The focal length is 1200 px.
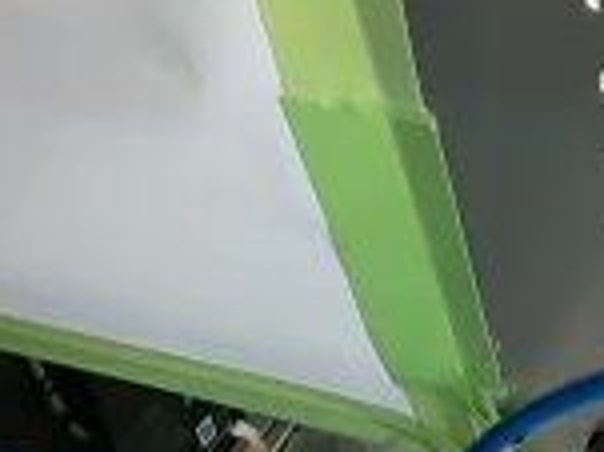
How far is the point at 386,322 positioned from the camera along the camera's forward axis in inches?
13.93

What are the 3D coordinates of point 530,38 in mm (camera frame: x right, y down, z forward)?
(48, -40, 256)

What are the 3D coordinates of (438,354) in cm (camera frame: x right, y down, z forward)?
(4.0, 3.8, 35.1)

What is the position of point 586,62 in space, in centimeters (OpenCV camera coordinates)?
(5.9, -3.5, 25.2)

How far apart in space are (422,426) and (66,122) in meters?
0.146

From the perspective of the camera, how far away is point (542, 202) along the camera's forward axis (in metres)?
0.287

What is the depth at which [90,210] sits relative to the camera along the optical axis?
1.321ft

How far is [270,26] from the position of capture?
296 mm

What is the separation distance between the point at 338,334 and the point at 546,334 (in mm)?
79

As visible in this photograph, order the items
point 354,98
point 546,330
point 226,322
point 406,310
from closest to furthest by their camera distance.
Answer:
point 354,98 < point 546,330 < point 406,310 < point 226,322

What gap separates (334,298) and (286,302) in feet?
0.073

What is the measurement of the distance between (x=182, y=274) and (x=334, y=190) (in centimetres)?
9.1

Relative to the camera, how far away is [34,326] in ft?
1.600

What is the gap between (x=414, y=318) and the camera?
0.346 metres

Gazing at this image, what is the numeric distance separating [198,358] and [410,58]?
188 millimetres

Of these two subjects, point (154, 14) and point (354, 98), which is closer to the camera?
point (354, 98)

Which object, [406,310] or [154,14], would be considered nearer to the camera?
[154,14]

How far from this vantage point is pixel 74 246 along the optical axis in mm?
425

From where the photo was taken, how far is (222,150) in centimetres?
34.2

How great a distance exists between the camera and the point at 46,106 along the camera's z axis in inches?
14.87

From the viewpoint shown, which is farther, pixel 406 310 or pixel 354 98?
pixel 406 310

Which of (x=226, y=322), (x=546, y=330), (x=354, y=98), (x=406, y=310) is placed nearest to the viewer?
(x=354, y=98)

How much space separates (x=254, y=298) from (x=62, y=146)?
0.074 metres
